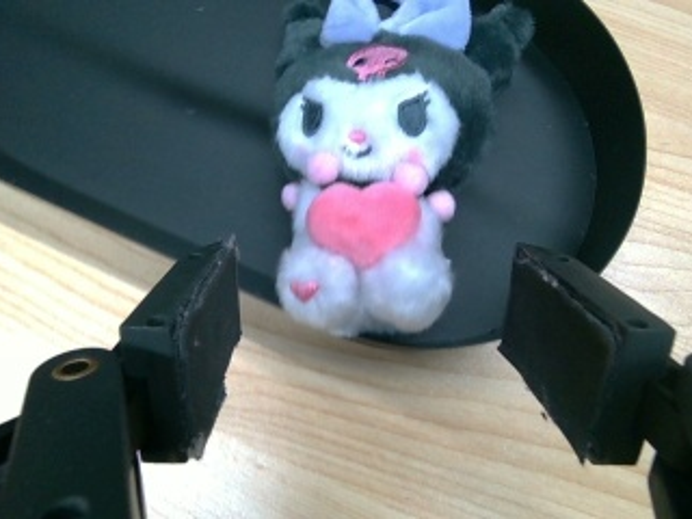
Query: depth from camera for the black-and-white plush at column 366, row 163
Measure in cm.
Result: 14.2 cm
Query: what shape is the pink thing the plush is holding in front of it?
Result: it's shaped like a heart.
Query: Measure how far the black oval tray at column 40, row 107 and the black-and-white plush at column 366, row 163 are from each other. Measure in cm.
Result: 14.4 cm
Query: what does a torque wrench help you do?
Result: it lets you tighten a bolt or nut to a specific torque.
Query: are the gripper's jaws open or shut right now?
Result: open
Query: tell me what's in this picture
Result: a black-and-white plush character with a light purple bow and a pink heart rests in a black tray on a light wooden surface, with a robot gripper's two dark jaws in front of it.
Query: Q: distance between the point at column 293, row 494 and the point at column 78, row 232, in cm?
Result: 12.7 cm
